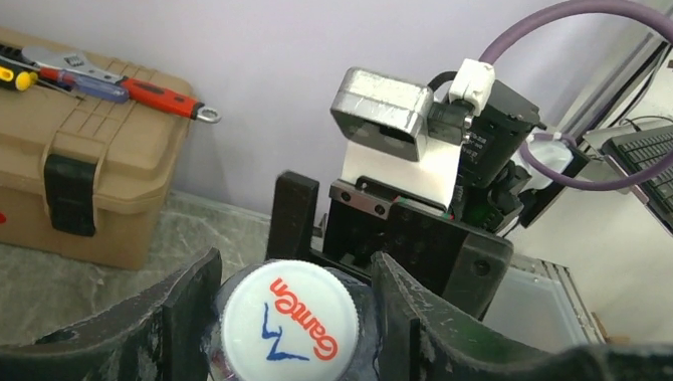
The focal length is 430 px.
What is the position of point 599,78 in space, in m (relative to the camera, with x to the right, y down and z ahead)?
(0.397, -0.168, 0.676)

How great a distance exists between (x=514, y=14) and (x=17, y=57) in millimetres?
656

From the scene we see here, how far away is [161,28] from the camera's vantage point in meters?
0.615

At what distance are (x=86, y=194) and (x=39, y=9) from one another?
1.046 feet

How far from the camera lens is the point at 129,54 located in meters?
0.637

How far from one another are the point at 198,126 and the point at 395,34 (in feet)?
1.129

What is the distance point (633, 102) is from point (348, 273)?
0.615m

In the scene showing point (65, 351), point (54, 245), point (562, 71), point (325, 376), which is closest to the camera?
point (65, 351)

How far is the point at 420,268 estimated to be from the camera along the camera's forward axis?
0.219m

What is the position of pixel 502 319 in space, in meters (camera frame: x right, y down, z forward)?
(0.308, 0.239, 0.808)

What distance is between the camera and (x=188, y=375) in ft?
0.336

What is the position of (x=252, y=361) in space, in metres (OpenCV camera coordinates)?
(-0.021, 0.043, 0.105)

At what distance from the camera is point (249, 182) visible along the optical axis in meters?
0.791

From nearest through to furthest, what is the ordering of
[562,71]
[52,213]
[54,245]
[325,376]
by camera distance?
[325,376] < [52,213] < [54,245] < [562,71]

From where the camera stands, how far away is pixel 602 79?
0.665 m

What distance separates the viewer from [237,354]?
105 mm

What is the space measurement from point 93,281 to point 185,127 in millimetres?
247

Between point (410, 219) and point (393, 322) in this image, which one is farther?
point (410, 219)

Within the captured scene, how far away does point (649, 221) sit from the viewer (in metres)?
1.080

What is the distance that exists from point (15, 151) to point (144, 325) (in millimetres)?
489

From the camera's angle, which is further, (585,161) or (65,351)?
(585,161)

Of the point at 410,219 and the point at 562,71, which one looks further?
the point at 562,71

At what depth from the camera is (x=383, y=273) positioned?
0.408 ft
